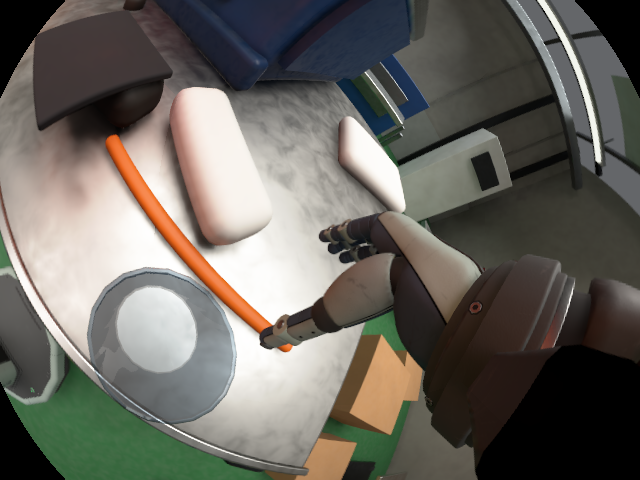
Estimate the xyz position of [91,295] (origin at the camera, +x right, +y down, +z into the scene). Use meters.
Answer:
(-0.258, 0.063, 0.130)

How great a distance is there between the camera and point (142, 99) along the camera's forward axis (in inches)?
6.57

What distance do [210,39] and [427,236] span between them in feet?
1.913

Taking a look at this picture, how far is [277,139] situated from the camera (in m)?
0.433

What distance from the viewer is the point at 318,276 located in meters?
0.405

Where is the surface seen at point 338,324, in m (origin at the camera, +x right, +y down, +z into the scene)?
(0.008, 0.037, 0.087)

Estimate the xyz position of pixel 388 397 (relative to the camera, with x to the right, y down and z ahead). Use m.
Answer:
(0.464, 1.067, 1.097)

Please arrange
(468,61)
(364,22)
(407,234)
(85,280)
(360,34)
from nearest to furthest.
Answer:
(407,234) < (85,280) < (364,22) < (360,34) < (468,61)

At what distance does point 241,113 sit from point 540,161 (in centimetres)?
602.0

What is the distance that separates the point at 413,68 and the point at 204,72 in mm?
4891

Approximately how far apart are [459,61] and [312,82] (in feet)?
15.347

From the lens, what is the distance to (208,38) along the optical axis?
27.7 centimetres

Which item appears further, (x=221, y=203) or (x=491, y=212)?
(x=491, y=212)

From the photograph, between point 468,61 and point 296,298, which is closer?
point 296,298

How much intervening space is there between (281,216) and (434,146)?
483.2 centimetres

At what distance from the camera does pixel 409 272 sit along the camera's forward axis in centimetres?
6.8

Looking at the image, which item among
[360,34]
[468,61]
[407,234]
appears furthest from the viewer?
[468,61]

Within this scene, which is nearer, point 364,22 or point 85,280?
point 85,280

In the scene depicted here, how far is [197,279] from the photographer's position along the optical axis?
0.241 m

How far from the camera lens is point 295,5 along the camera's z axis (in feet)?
0.720

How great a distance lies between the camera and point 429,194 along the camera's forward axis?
3.220m

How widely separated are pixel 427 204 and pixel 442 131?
2.076 meters

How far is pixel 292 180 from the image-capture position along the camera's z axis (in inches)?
16.94
